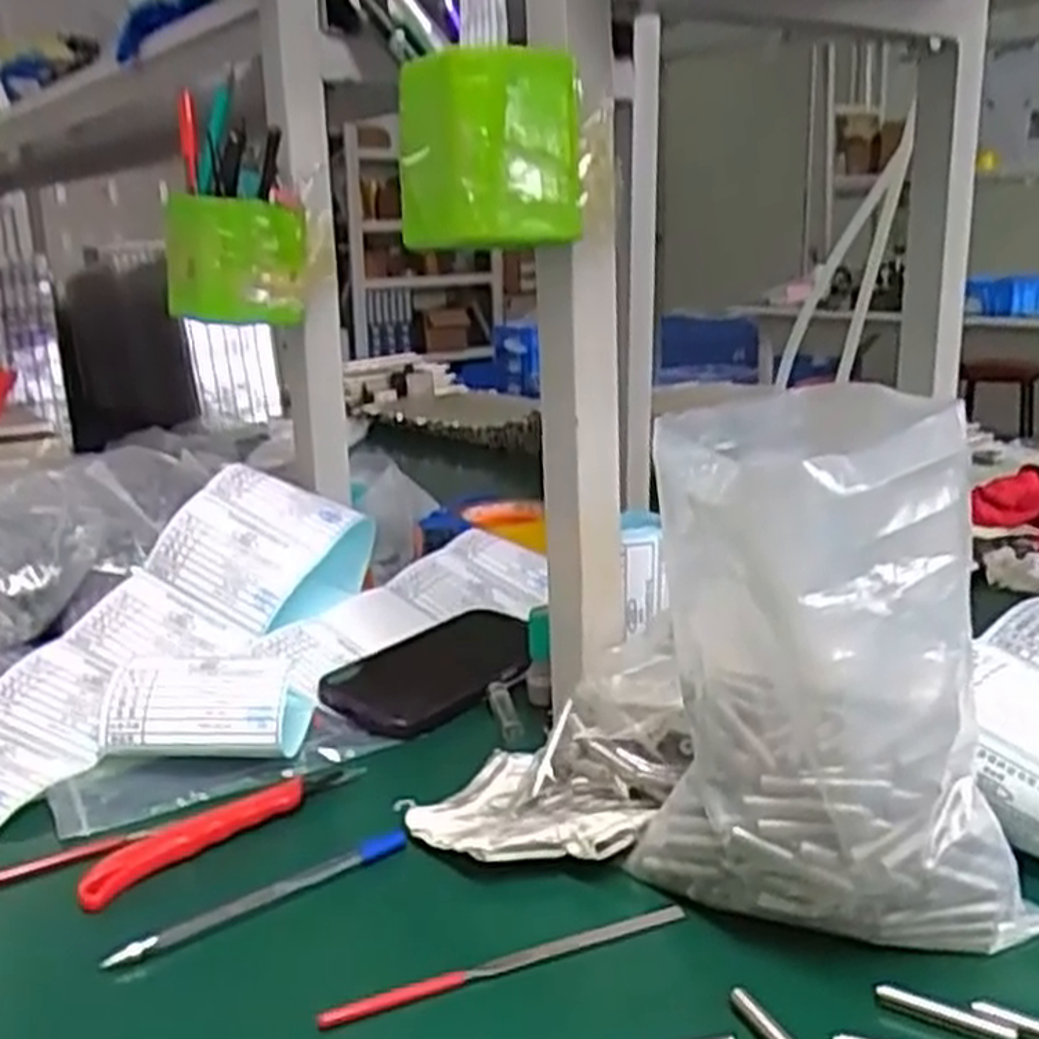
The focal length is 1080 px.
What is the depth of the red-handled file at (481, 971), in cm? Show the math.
Edges: (316, 1023), (682, 910)
Physical size parallel to the image plane ~ 15.2 cm
Size in pixels = sqrt((682 - 316)**2 + (1023 - 910)**2) = 383 px
Distance from the camera = focal length * physical size / size in pixels = 1080 * 15.2 / 383 = 42.9 cm
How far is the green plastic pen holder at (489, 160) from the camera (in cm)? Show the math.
Edges: (489, 47), (489, 248)
Physical size parallel to the image plane ~ 9.2 cm
Size in pixels = 248 - 47 = 201 px
Distance from the camera = focal length * physical size / size in pixels = 1080 * 9.2 / 201 = 49.4 cm
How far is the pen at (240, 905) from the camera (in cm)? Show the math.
Edges: (102, 967), (406, 836)
Physical size parallel to the image plane ~ 14.6 cm
Size in pixels = sqrt((406 - 102)**2 + (967 - 836)**2) = 331 px
Distance from the camera = focal length * physical size / size in pixels = 1080 * 14.6 / 331 = 47.6 cm
